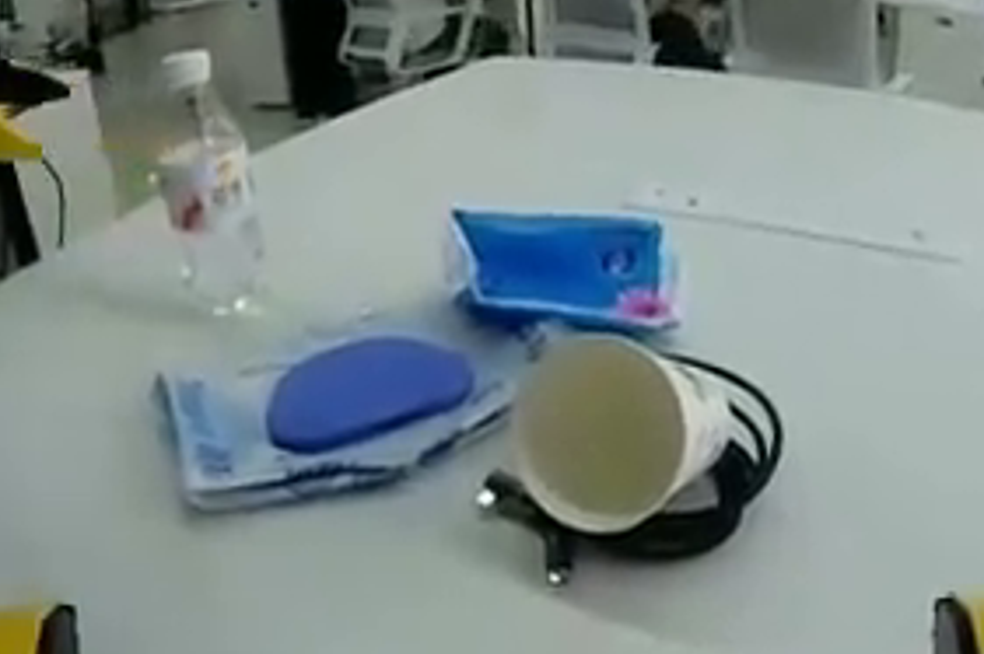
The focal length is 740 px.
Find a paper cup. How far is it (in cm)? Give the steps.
Pixel: (618, 431)
Edge pixels: (541, 358), (674, 492)
Size in pixels = sqrt((674 - 541)^2 + (492 - 358)^2) = 189 px
Physical size ≈ 7.0 cm
Distance = focal length * physical size / size in pixels = 740 * 7.0 / 189 = 27.4 cm
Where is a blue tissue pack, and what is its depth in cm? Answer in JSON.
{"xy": [534, 267], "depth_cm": 44.5}
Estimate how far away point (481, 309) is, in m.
0.416
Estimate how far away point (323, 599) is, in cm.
27.1
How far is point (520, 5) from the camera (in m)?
3.688
